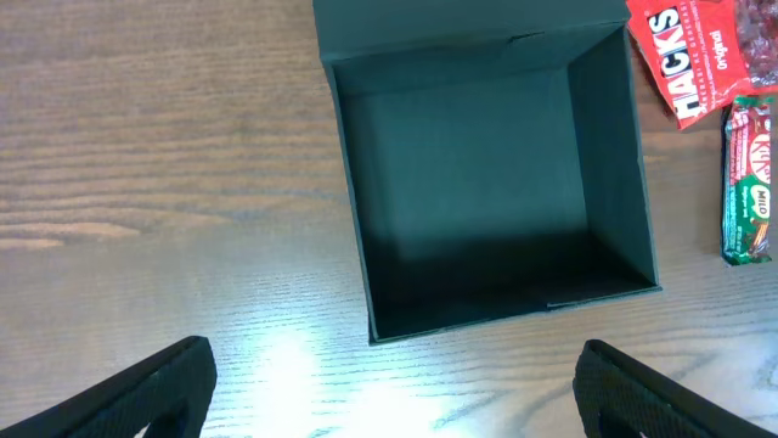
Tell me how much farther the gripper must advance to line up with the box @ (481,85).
0.273 m

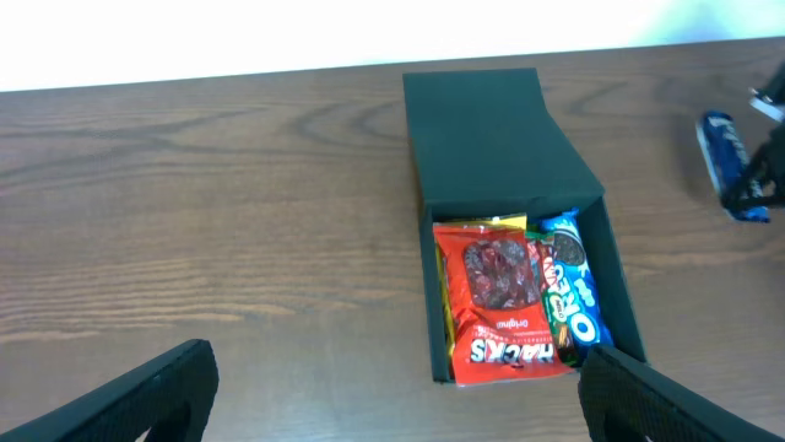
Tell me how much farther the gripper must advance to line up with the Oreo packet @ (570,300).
0.275 m

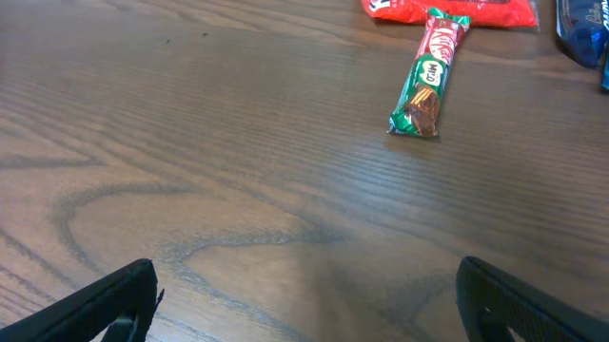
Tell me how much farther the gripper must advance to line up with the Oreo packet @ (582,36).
0.192 m

